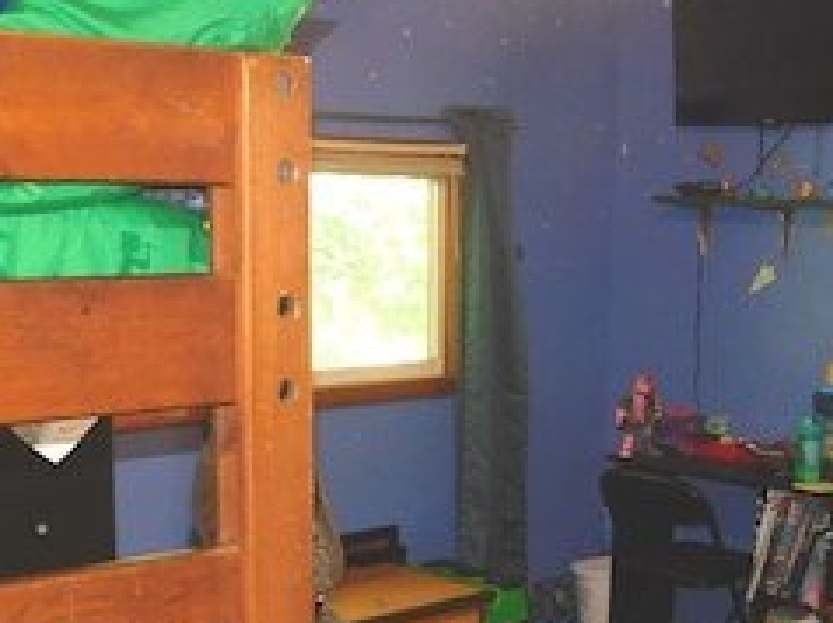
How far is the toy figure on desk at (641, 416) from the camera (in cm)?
530.5
